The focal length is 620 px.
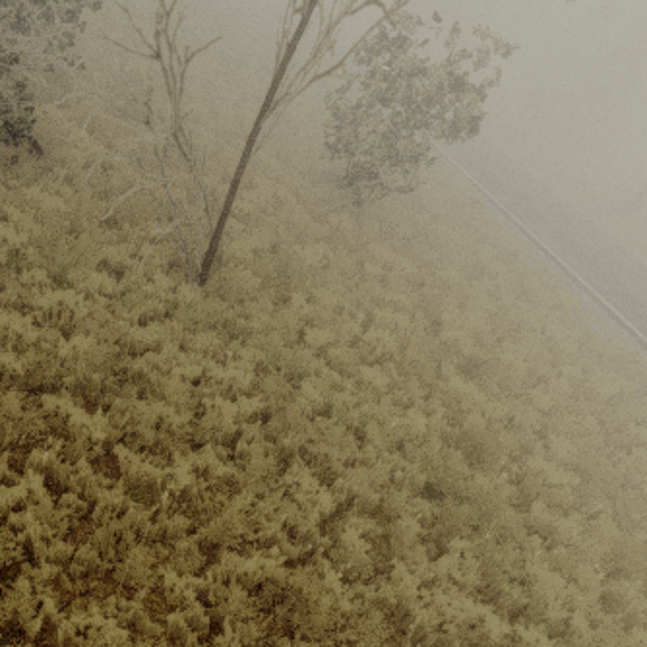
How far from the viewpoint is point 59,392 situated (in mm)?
7373

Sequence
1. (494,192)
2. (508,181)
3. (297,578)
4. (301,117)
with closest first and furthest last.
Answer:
1. (297,578)
2. (301,117)
3. (494,192)
4. (508,181)

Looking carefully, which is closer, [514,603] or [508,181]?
[514,603]

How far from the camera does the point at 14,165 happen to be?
11426 millimetres

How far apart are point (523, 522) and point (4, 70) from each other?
1146 centimetres

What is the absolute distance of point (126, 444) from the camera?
6824mm

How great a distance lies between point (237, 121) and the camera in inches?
798

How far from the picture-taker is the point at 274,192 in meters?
15.8

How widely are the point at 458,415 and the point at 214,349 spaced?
168 inches

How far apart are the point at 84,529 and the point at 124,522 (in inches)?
27.6

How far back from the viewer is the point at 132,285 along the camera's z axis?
32.1 ft

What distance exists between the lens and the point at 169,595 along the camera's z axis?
5.65 metres

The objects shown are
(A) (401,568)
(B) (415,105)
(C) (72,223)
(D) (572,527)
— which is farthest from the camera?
(B) (415,105)

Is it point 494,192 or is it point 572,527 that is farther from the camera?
point 494,192

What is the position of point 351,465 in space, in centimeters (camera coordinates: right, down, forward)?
(37, 202, 864)

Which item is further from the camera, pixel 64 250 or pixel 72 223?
pixel 72 223

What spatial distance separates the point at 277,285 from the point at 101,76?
9.02 meters

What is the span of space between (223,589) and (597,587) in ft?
17.7

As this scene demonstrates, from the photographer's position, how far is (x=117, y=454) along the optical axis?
6.93 meters

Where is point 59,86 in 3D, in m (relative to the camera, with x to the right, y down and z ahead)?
(-6.28, -5.46, 15.04)
